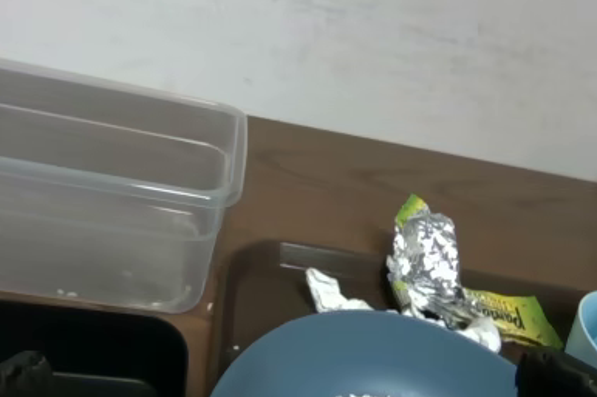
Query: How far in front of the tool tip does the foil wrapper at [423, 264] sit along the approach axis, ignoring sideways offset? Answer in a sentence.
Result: That'd be 24 cm.
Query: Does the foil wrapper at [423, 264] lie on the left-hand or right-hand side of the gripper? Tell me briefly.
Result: Right for the foil wrapper at [423, 264].
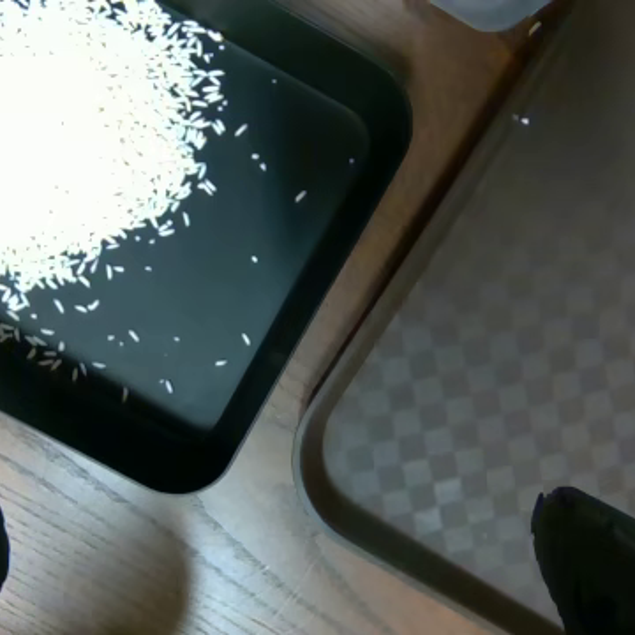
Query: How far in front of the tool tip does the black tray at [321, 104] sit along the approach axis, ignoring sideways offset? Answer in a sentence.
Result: That'd be 19 cm.
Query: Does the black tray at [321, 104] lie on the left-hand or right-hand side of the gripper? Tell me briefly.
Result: Right for the black tray at [321, 104].
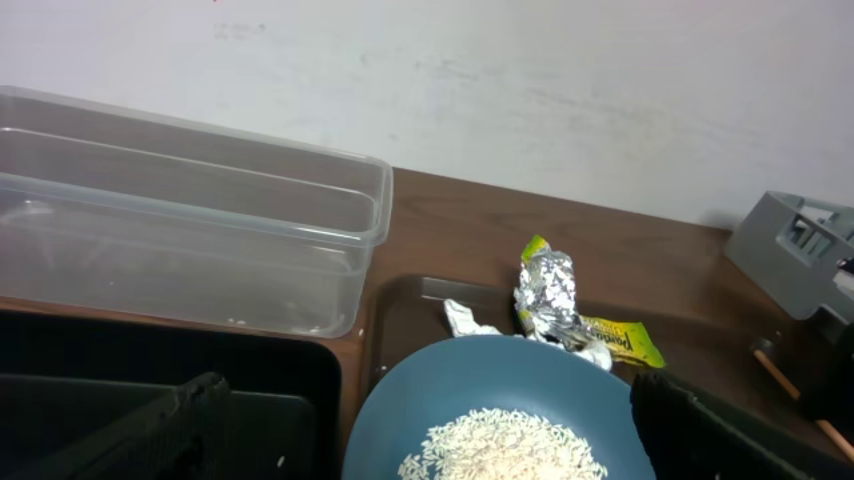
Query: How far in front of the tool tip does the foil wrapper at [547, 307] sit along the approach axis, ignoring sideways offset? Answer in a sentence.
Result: That'd be 23 cm.
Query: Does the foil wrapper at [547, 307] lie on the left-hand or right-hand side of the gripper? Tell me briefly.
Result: Right for the foil wrapper at [547, 307].
